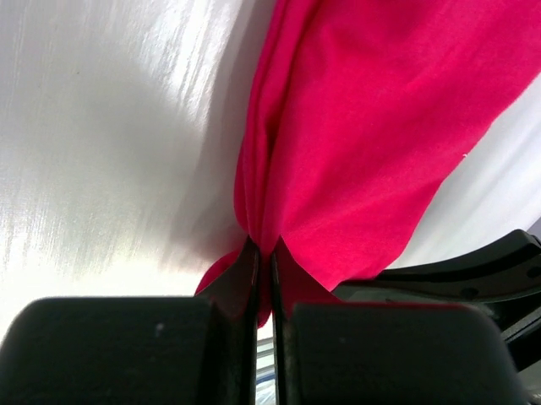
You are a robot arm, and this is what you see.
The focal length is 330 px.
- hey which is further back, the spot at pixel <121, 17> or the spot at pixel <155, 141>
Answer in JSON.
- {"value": "spot at pixel <155, 141>"}
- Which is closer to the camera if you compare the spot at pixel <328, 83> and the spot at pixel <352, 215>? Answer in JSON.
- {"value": "spot at pixel <328, 83>"}
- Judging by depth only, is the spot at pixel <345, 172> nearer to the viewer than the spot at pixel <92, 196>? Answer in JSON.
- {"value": false}
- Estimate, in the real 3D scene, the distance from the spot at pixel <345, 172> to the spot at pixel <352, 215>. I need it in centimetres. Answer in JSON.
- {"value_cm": 3.0}
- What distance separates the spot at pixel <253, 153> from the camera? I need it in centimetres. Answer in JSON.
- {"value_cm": 13.0}
